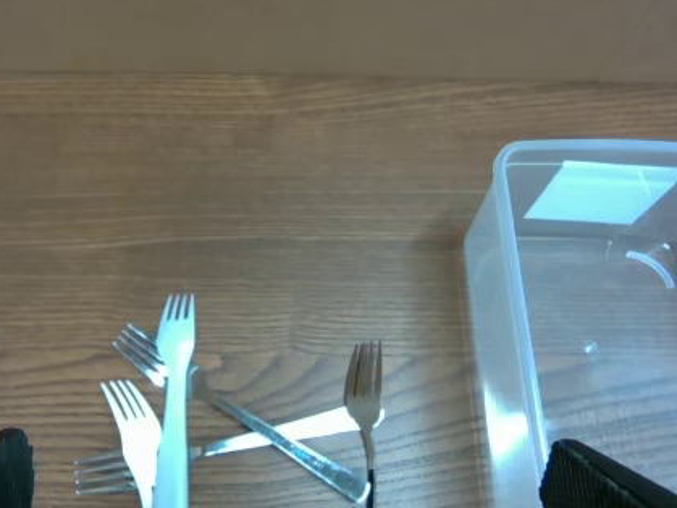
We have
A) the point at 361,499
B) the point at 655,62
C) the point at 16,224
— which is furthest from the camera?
the point at 655,62

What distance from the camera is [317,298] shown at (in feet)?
1.24

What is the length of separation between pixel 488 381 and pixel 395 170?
0.595 ft

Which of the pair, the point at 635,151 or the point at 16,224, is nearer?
the point at 635,151

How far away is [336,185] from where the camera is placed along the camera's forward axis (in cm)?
42.5

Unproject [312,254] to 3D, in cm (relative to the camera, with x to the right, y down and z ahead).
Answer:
(-2.0, 0.1, 39.5)

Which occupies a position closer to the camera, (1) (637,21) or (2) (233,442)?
(2) (233,442)

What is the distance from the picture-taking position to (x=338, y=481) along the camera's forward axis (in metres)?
0.32

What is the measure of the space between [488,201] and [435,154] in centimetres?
12.0

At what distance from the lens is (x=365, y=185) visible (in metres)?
0.43

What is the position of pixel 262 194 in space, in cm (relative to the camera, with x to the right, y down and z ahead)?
(-6.1, -4.6, 41.4)

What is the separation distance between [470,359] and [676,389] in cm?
14.1

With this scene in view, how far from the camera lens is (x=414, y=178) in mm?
435

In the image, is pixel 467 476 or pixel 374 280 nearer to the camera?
pixel 467 476

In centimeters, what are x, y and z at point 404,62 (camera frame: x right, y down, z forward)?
(5.6, -16.6, 46.8)

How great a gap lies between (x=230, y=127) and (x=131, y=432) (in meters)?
0.26

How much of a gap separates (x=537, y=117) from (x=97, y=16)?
377 mm

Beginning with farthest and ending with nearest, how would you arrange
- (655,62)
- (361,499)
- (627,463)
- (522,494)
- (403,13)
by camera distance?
(655,62) > (403,13) > (627,463) > (361,499) > (522,494)

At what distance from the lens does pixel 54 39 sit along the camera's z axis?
0.42 meters

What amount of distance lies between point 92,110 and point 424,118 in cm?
28.5

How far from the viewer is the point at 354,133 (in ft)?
1.48

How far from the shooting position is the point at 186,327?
35.1cm

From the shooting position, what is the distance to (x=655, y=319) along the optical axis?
1.308 feet
